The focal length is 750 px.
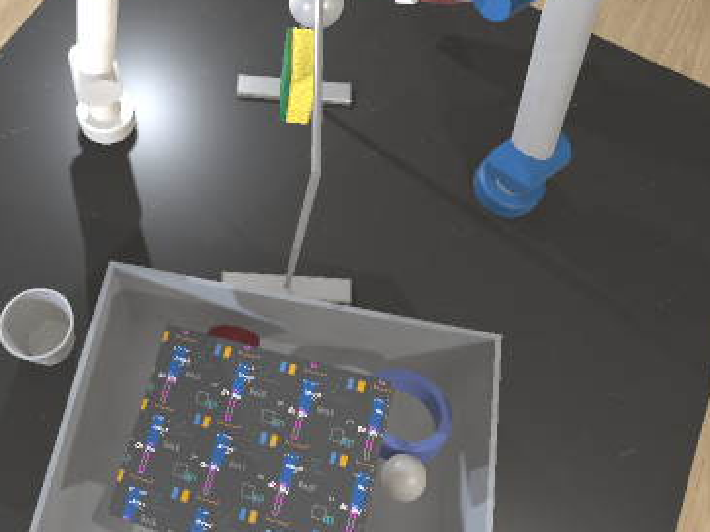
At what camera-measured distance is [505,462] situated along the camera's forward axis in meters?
0.910

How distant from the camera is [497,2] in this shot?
868 millimetres

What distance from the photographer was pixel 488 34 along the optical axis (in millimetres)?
1123

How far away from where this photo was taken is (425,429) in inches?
35.59

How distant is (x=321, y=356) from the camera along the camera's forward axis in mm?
911

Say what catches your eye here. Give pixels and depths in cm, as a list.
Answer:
- ball (308,0): 72.3 cm
- sponge (296,77): 68.5 cm
- cup (38,327): 86.5 cm

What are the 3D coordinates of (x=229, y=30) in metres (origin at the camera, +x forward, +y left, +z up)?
(1.052, 0.181, 0.342)

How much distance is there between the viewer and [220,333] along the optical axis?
0.808m

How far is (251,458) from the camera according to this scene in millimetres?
656

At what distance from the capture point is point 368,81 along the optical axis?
1060 mm

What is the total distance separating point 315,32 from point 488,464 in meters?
0.436

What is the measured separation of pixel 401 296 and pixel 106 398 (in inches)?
14.70

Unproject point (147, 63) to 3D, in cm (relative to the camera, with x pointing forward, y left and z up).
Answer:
(101.2, 29.1, 28.4)
